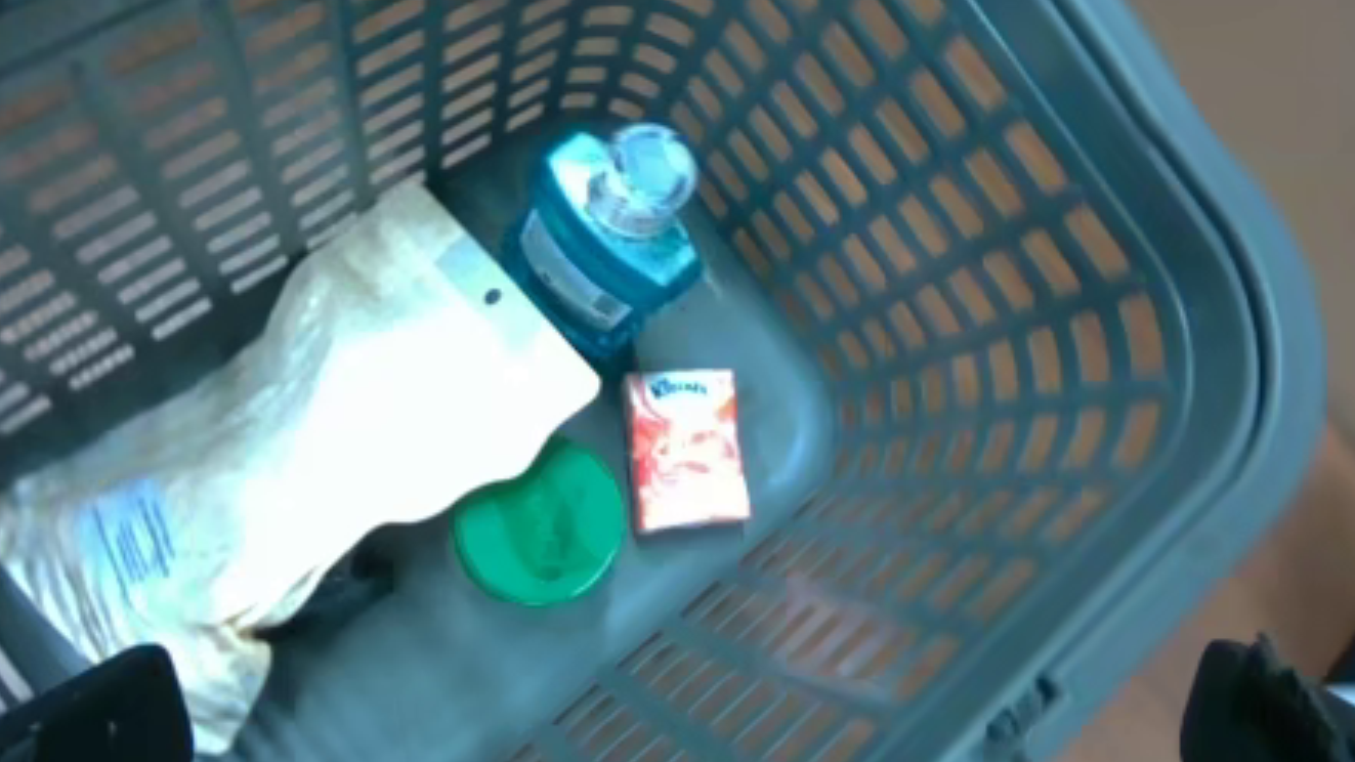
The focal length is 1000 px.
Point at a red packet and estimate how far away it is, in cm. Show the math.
Location: (692, 493)
Endpoints: (678, 373), (694, 526)
Span in the image = sqrt((694 - 678)**2 + (526 - 373)**2) = 154 px
Real span ~ 7.1 cm
Distance from the camera = focal length * real span / span in the image = 1000 * 7.1 / 154 = 46.1 cm
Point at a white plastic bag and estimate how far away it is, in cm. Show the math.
Location: (391, 404)
Endpoints: (80, 647), (490, 262)
Span in the image = sqrt((490 - 80)**2 + (647 - 262)**2) = 562 px
Real span ~ 21.2 cm
Distance from the camera = focal length * real span / span in the image = 1000 * 21.2 / 562 = 37.7 cm
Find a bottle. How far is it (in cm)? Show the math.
Location: (603, 262)
Endpoints: (545, 157), (677, 295)
Span in the image = sqrt((677 - 545)**2 + (295 - 157)**2) = 191 px
Real span ~ 7.2 cm
Distance from the camera = focal length * real span / span in the image = 1000 * 7.2 / 191 = 37.7 cm
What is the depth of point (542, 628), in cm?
45.4
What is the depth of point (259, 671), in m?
0.362
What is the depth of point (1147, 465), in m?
0.298
